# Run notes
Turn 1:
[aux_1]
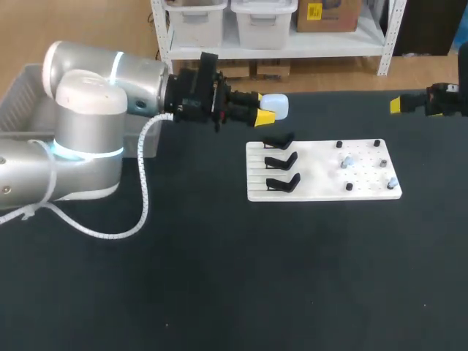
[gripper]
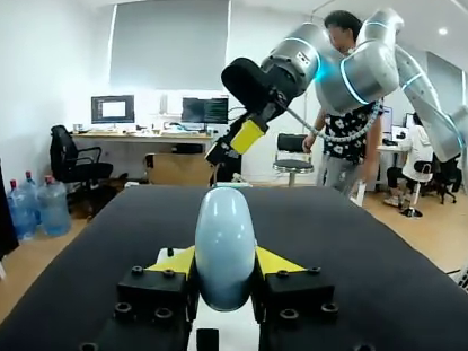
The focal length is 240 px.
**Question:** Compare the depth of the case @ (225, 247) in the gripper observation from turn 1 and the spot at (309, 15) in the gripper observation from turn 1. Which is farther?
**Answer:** The spot at (309, 15) in the gripper observation from turn 1

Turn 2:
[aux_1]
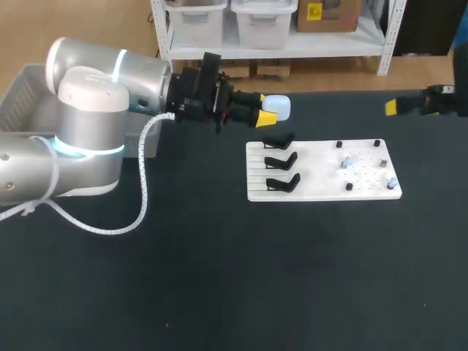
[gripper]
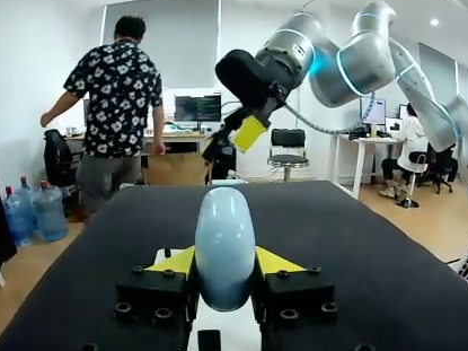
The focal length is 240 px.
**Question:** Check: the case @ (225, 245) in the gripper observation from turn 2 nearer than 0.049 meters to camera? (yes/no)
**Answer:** No

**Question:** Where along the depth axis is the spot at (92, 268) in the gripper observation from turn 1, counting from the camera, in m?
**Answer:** Approx. 0.308 meters

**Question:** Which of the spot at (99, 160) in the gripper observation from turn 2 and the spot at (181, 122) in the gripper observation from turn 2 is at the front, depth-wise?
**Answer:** The spot at (99, 160) in the gripper observation from turn 2

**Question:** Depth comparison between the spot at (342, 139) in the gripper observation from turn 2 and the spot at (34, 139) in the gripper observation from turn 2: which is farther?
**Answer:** The spot at (342, 139) in the gripper observation from turn 2

